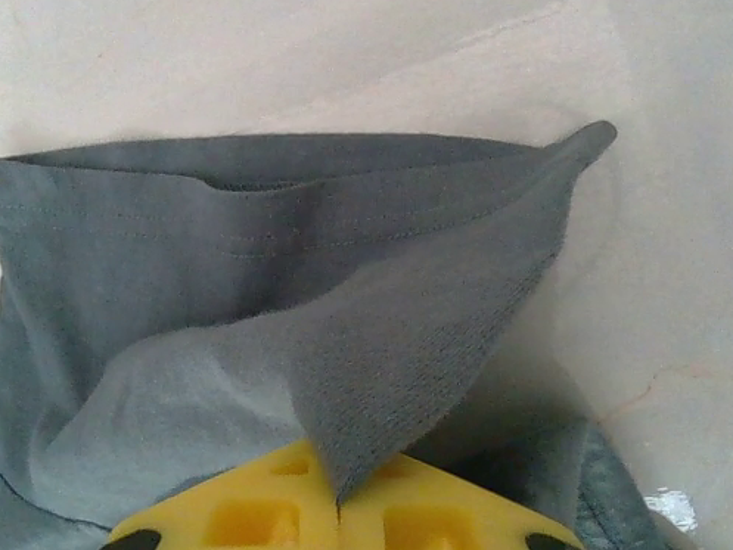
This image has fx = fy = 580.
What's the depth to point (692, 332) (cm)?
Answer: 16.9 centimeters
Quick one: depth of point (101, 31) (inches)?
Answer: 7.1 inches
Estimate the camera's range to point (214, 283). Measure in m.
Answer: 0.184 meters
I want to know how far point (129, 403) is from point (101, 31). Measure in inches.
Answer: 4.8 inches
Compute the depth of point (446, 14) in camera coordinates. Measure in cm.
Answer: 16.3 centimeters
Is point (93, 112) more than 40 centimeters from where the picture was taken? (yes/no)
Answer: no
